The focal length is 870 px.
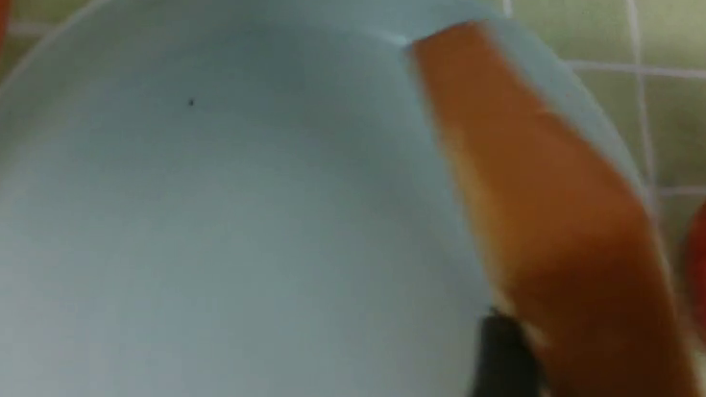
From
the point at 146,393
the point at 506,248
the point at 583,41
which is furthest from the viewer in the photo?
the point at 583,41

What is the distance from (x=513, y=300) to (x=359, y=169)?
125 millimetres

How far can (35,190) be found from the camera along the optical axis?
189 millimetres

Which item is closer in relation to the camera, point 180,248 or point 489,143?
point 489,143

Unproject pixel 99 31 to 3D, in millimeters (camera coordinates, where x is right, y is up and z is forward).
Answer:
(-55, 36, 190)

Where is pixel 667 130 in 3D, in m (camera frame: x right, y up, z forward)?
(0.103, 0.022, 0.280)

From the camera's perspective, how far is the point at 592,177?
109 mm

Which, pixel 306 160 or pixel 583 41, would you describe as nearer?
pixel 306 160

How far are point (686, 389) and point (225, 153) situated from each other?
0.135 metres

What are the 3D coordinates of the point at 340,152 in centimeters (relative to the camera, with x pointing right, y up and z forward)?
(-0.3, 1.2, 22.6)

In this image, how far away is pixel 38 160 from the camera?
0.189 meters

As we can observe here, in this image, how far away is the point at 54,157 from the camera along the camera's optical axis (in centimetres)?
19.2

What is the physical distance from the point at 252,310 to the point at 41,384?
0.048 metres

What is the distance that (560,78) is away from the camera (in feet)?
0.798

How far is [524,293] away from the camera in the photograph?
104mm

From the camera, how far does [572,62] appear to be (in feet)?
0.882

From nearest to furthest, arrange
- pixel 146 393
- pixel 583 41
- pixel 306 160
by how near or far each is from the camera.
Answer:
1. pixel 146 393
2. pixel 306 160
3. pixel 583 41

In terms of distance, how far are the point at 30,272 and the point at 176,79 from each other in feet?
0.178

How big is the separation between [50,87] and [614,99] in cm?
17.1

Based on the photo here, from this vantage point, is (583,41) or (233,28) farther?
(583,41)

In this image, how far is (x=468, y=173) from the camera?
12.2 centimetres

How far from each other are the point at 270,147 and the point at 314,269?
32mm

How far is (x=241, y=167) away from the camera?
0.214 m
